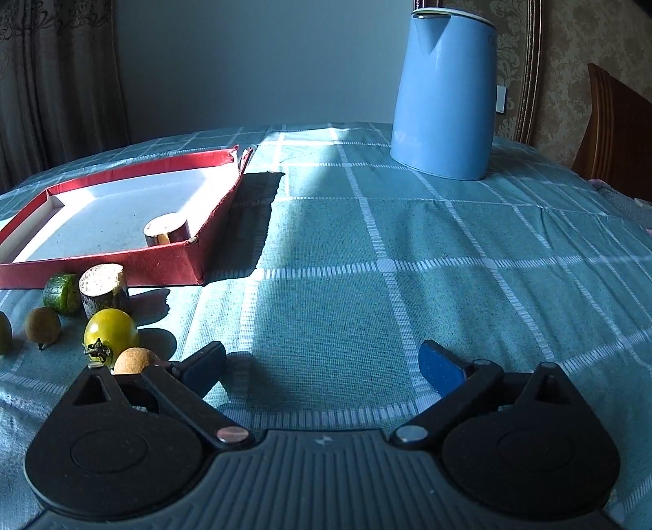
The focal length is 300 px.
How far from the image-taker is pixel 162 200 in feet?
0.982

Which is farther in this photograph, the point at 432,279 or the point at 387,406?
the point at 432,279

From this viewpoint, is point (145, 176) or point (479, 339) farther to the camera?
point (145, 176)

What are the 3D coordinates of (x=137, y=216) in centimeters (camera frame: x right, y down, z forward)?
(-19.7, -5.8, 27.8)

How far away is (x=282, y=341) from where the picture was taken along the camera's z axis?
0.538 feet

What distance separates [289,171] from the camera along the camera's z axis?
1.160ft

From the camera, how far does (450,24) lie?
9.88 inches

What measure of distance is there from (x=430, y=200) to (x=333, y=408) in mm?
239

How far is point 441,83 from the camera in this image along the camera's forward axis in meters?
0.303

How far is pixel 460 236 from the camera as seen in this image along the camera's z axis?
9.73 inches

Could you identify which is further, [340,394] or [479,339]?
[479,339]

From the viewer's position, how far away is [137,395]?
7.7 cm

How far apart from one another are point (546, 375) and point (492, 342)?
0.310 feet

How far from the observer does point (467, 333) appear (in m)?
0.164

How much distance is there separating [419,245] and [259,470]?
0.711 feet

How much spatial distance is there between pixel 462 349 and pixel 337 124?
54.9cm

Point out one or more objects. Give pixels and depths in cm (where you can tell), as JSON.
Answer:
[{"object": "tan ball", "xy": [135, 361], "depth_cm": 11.2}, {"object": "green striped fruit", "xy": [62, 294], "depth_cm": 15.3}, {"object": "yellow tomato", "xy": [111, 332], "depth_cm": 13.0}, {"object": "checked teal tablecloth", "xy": [326, 285], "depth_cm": 19.9}, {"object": "wooden chair", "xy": [615, 126]}, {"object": "tall blue kettle", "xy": [444, 94], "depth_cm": 30.9}]

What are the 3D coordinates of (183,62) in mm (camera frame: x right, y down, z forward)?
(-550, -827, 907)
